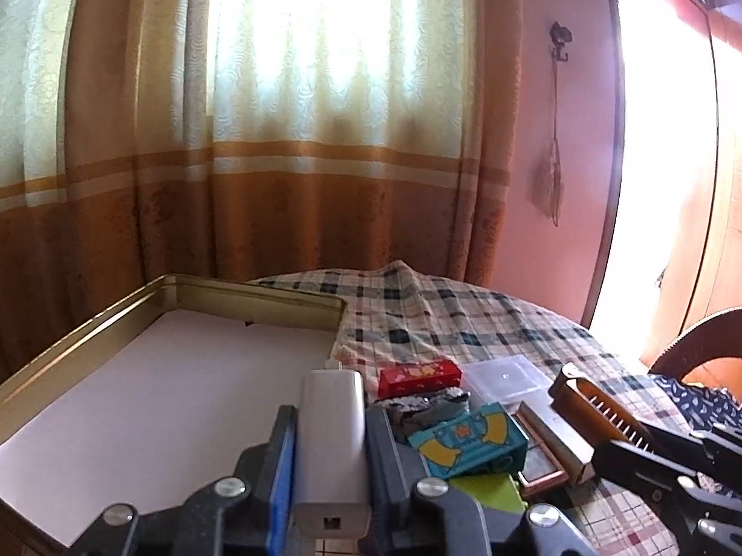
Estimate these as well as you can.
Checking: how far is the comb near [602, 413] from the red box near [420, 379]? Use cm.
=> It comes to 14.5 cm.
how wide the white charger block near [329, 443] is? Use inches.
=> My estimate is 0.8 in.
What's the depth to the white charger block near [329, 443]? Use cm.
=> It's about 9.9 cm away.
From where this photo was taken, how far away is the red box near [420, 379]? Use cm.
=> Its depth is about 26.3 cm.
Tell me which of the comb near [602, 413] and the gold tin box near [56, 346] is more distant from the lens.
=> The more distant is the gold tin box.
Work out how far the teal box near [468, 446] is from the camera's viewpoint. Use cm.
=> I'd say 19.0 cm.
